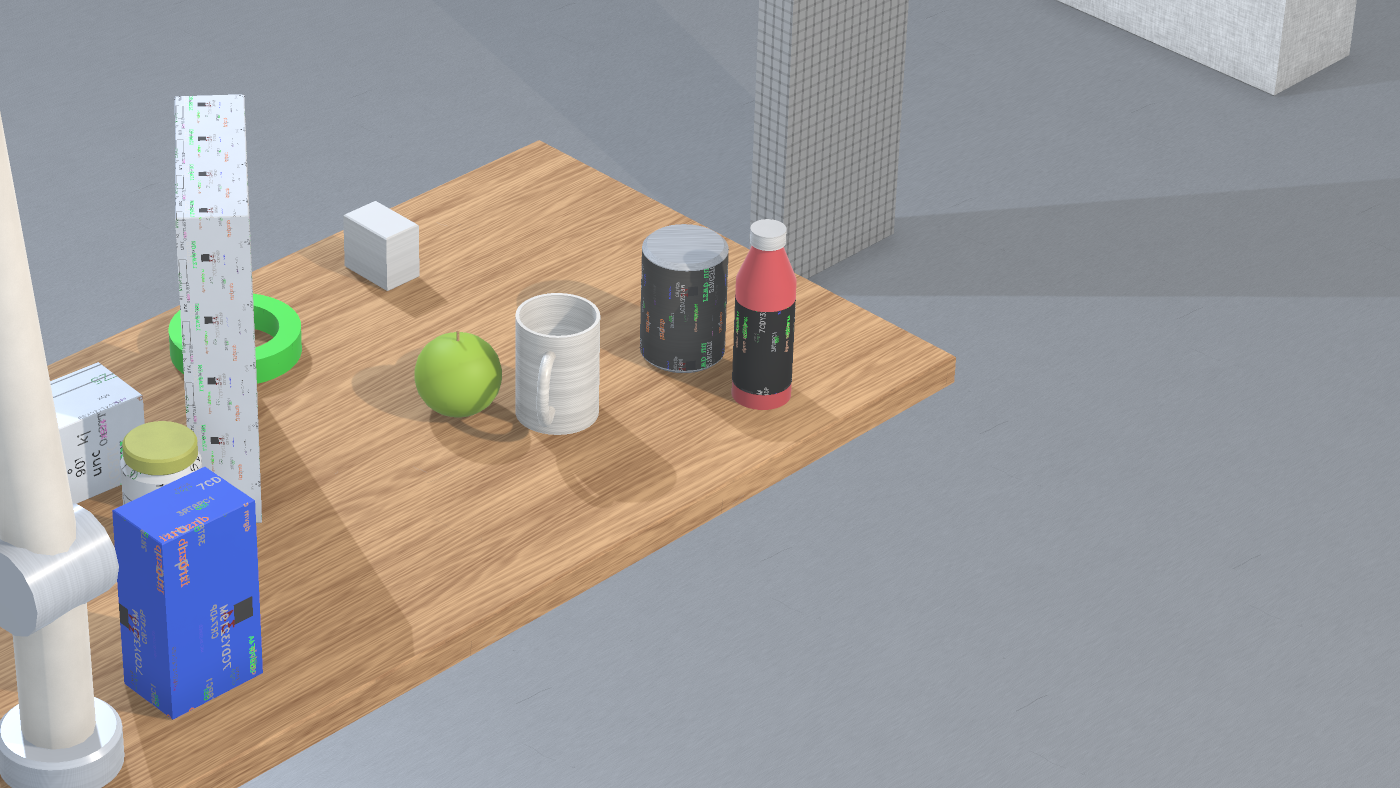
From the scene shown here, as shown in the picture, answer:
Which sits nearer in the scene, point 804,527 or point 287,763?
point 287,763

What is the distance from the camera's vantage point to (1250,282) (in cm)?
458.8

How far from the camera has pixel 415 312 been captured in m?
3.311

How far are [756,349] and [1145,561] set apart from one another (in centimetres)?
104.9

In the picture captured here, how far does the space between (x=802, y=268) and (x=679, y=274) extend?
137.1 centimetres

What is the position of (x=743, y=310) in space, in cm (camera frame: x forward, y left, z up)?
(315.0, -3.6, 7.0)

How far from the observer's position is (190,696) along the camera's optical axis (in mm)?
2820

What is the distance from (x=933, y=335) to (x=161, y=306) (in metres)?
0.918

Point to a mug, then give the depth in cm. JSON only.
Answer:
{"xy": [557, 363], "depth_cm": 311.5}

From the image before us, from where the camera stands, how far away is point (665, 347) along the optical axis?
322.4 centimetres

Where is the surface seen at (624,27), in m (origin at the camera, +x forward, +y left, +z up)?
(5.104, 0.102, 0.497)

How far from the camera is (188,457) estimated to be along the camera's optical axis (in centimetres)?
291.8

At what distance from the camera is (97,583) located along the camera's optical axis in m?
2.671

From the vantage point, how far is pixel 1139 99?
4973 millimetres

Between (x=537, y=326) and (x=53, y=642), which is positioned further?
(x=537, y=326)

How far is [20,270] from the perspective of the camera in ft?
8.378

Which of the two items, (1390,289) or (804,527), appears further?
(1390,289)

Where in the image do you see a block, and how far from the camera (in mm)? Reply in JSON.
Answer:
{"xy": [381, 245], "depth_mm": 3317}

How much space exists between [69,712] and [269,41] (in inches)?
95.83
